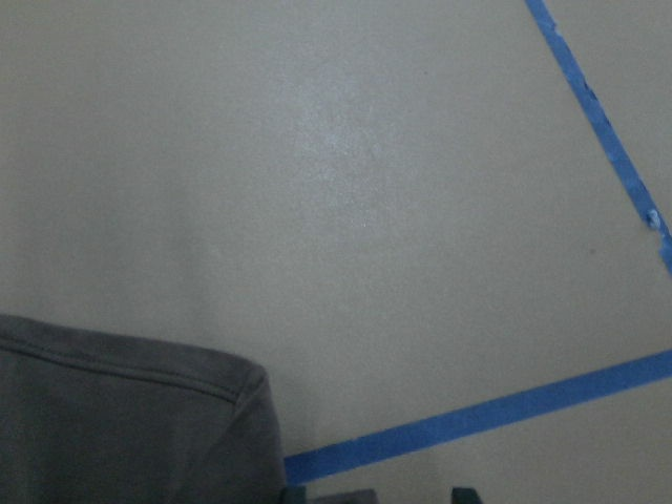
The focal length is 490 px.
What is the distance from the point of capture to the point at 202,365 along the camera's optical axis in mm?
186

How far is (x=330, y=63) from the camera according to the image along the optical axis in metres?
0.249

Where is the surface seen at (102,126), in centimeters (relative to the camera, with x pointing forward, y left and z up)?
(22.8, 11.1, 5.8)

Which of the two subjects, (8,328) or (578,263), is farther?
(578,263)

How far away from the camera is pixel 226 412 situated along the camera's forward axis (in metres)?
0.179

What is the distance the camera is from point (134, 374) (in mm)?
184

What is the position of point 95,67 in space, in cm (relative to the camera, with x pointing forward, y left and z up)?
(24.1, 12.0, 9.1)

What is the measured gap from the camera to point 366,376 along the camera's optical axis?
19.0 cm

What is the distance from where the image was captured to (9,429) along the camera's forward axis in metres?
0.176

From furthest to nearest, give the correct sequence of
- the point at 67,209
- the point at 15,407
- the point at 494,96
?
1. the point at 494,96
2. the point at 67,209
3. the point at 15,407

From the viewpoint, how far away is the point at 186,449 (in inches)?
6.85

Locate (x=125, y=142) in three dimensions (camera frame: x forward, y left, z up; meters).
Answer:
(0.226, 0.098, 0.050)

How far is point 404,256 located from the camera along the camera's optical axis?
21.0cm

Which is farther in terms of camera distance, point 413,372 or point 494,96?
point 494,96

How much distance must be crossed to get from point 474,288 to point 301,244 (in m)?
0.076

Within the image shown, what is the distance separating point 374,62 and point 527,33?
0.087m

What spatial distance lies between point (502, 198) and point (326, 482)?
0.466ft

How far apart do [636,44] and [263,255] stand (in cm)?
23.2

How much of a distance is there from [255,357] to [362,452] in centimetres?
5.4

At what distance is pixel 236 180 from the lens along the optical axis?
22.1cm

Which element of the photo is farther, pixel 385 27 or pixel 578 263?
pixel 385 27

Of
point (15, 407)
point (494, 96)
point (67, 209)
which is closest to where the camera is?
point (15, 407)

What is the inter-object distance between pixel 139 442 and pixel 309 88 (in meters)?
0.174
